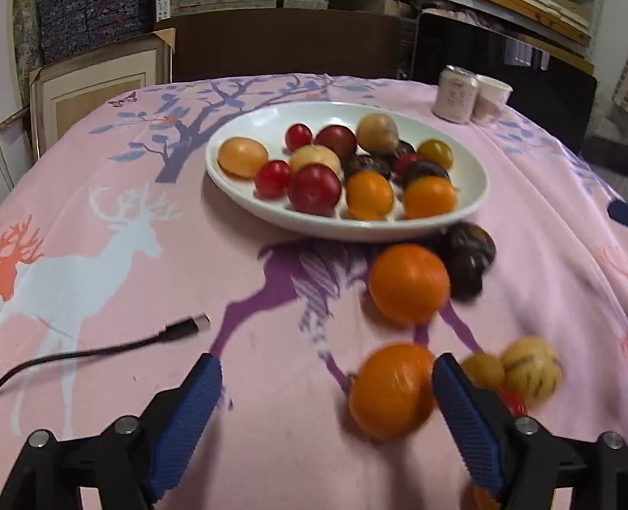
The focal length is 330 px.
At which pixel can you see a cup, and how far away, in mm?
[490,99], 458 mm

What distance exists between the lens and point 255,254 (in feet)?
0.742

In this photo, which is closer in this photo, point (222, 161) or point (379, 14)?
point (222, 161)

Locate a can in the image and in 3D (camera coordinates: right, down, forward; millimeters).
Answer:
(458, 94), at (226, -260, 449)

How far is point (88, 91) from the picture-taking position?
91.9 cm

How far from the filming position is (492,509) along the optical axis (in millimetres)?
93

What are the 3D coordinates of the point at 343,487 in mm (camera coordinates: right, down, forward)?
(12, 102, 120)

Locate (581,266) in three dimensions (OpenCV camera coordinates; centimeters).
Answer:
(24.6, 0.7, 23.2)

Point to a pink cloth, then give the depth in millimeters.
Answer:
(126, 263), 209 millimeters

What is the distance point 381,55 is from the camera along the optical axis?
1.058 metres

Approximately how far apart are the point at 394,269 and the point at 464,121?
43.8 cm

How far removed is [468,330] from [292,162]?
181mm

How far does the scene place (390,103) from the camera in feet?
1.651

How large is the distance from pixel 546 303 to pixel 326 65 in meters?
1.137

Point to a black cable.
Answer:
[61, 356]

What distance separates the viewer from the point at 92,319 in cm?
17.0

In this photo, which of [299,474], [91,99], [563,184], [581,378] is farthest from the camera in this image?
[91,99]

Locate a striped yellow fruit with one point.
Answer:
[531,369]

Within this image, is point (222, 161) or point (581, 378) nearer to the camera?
point (581, 378)

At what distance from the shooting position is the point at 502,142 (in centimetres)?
44.4

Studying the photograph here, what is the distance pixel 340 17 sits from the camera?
37.84 inches

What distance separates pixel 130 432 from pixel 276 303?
134mm
